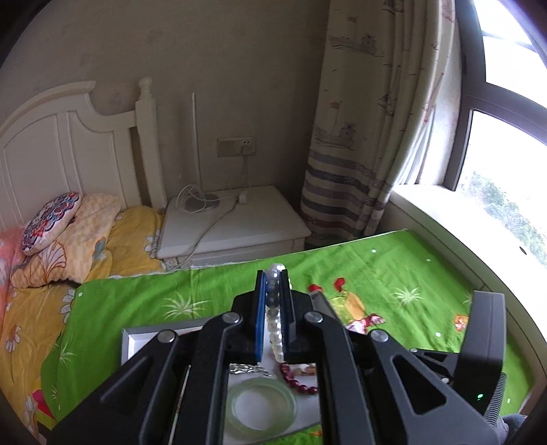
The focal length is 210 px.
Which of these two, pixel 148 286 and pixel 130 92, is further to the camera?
pixel 130 92

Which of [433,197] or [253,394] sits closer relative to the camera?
[253,394]

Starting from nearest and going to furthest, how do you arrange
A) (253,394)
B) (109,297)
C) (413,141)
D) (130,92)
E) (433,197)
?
(253,394) < (109,297) < (413,141) < (433,197) < (130,92)

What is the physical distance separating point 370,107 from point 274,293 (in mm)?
693

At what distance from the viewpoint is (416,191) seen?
1.881 feet

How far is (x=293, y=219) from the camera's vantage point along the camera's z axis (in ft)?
2.568

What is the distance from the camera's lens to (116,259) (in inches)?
22.43

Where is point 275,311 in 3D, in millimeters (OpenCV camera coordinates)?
(2, 49, 114)

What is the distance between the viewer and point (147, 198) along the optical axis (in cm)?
84.0

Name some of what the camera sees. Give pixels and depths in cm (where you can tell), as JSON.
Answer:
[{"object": "white pearl necklace", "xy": [275, 322]}, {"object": "curtain", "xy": [369, 137], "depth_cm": 61.2}, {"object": "white nightstand", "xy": [236, 223], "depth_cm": 73.9}]

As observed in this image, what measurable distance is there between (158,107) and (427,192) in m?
1.068

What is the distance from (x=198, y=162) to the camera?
0.787 meters

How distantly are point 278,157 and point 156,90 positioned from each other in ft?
2.107

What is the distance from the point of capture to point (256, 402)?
0.177 metres

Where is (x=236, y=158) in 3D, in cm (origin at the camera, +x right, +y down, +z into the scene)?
(-16.6, -30.2, 90.9)

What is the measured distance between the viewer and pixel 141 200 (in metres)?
0.832

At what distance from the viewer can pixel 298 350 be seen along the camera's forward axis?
65 mm

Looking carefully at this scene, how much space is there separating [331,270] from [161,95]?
2.875 feet
